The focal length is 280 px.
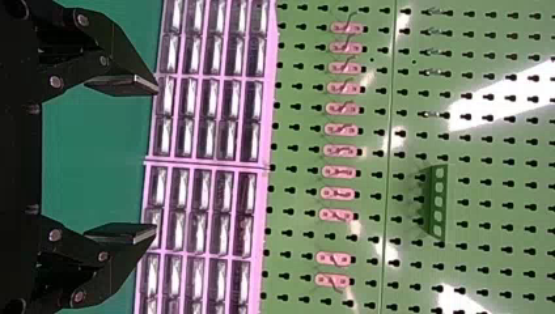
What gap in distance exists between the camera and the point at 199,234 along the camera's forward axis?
1.678ft

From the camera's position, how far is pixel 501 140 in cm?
64.4

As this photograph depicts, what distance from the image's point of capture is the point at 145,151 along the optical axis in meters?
0.53

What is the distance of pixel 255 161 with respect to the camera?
1.706 ft

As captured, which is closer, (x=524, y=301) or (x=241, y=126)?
(x=241, y=126)

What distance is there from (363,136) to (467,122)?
24.4 cm

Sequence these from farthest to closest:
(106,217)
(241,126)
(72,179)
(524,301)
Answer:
(524,301), (241,126), (106,217), (72,179)

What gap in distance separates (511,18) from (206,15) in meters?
0.70

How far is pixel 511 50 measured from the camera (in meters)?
0.66

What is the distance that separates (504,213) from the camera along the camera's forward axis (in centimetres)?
63.5

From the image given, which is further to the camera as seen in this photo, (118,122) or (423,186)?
(423,186)

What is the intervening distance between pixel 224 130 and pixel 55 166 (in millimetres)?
259

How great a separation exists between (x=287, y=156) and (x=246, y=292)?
0.31 metres

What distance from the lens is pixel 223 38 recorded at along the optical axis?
0.54 metres

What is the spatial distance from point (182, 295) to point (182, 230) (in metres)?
0.12

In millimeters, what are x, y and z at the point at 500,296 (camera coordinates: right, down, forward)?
(499, 308, 629)

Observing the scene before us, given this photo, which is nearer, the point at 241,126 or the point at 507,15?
the point at 241,126

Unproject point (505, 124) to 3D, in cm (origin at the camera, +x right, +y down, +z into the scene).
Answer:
(52.5, -8.0, 64.6)

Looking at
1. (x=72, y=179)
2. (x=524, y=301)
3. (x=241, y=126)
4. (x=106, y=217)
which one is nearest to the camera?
(x=72, y=179)

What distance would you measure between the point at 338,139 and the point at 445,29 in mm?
368

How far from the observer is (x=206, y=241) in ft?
1.68

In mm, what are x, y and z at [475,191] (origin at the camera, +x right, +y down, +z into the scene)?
(451, 73, 641)

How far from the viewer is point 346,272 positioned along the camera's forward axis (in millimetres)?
646
